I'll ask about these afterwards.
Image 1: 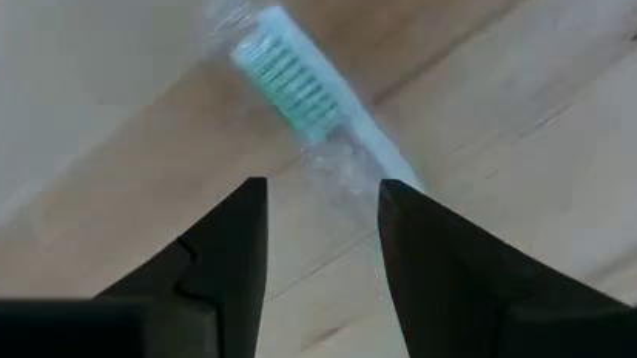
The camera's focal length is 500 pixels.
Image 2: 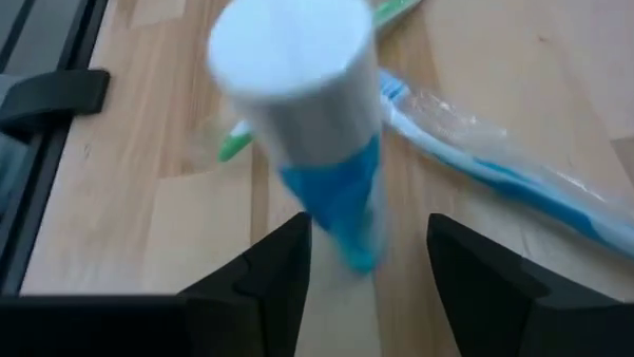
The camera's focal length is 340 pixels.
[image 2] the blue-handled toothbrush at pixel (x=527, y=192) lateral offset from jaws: right by 0.05 m
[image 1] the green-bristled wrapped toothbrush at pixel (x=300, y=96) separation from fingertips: 0.03 m
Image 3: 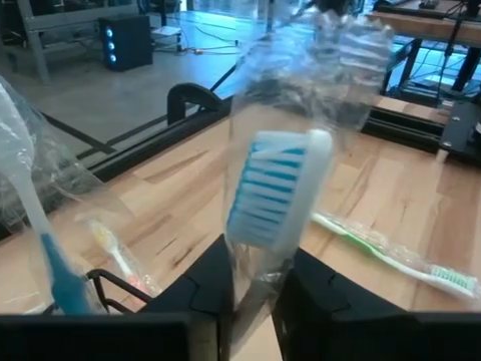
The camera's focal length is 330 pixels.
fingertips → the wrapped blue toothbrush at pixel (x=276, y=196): 0.04 m
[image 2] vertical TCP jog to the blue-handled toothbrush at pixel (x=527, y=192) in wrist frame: up by 0.01 m
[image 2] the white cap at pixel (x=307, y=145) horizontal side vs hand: left
